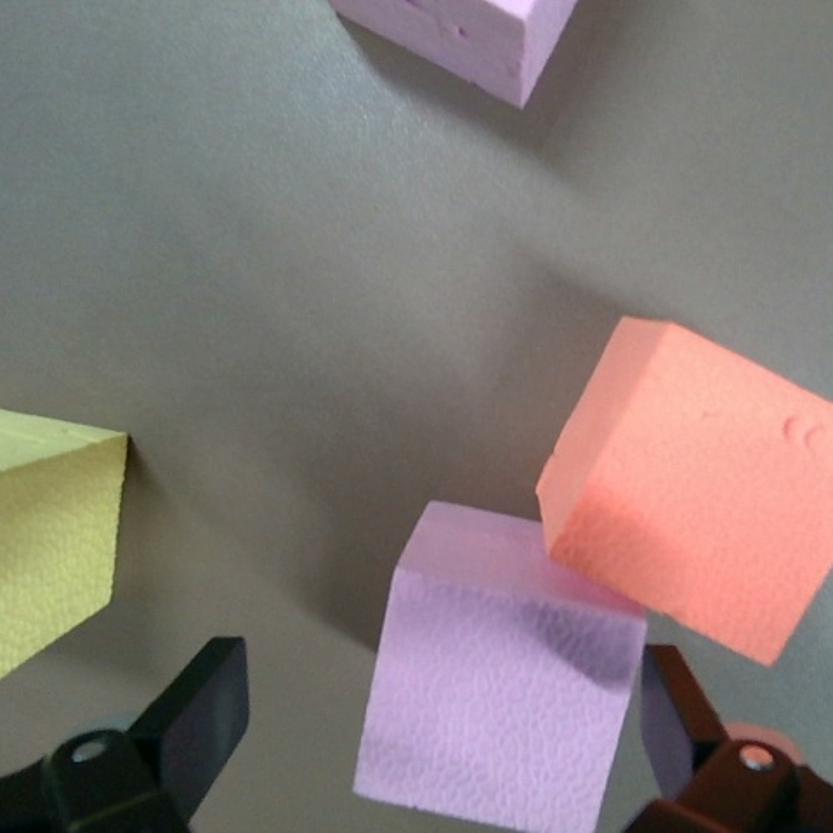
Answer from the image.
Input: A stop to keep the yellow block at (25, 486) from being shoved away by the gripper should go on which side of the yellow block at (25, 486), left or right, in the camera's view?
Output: Left
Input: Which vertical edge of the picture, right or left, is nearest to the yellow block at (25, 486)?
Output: Left
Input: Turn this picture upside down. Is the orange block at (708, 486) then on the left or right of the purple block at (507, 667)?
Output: Left
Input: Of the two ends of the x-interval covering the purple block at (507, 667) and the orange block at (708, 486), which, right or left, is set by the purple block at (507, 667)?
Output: Left
